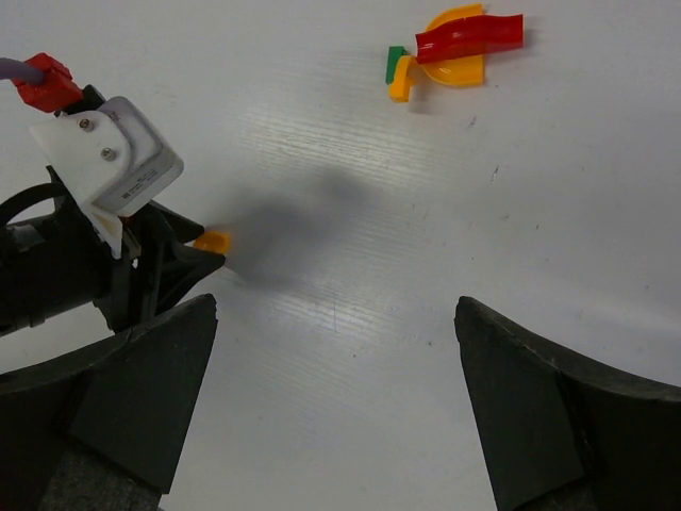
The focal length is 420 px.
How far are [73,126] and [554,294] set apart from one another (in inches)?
10.77

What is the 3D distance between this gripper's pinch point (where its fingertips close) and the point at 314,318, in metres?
0.179

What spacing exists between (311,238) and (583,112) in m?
0.198

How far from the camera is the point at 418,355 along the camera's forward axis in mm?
295

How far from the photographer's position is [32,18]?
418mm

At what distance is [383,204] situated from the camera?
0.297 m

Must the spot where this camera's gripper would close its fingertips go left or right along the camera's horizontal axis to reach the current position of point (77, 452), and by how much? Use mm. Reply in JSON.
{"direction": "left", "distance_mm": 44}

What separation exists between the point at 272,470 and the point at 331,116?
290mm

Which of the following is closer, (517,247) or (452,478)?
(517,247)

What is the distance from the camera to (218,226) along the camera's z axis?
0.351m

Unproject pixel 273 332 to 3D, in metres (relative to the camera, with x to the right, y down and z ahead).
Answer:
(-0.061, 0.064, 0.339)

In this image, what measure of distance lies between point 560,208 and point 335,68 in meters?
0.182

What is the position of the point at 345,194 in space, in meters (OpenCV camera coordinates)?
(-0.003, -0.043, 0.307)

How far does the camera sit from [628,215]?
24.2 cm

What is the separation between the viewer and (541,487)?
8.2cm

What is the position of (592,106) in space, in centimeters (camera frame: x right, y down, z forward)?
(14.4, -8.6, 24.5)

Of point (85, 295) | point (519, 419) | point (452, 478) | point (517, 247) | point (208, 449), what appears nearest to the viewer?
point (519, 419)

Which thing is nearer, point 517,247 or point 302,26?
point 517,247

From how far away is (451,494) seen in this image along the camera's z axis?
0.962 ft

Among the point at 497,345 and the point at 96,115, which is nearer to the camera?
the point at 497,345

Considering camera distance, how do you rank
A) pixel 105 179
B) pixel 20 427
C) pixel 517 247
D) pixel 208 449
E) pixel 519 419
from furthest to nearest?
pixel 208 449, pixel 517 247, pixel 105 179, pixel 519 419, pixel 20 427

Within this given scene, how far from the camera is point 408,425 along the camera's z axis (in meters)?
0.302

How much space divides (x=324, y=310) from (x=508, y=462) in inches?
8.96

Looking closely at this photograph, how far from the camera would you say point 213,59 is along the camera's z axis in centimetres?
34.1

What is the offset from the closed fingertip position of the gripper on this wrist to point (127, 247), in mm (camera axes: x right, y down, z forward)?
(-115, -21, 76)

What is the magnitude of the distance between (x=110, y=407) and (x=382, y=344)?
9.20 inches

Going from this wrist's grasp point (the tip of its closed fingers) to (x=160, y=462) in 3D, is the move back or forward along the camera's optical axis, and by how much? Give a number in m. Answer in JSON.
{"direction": "back", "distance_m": 0.042}
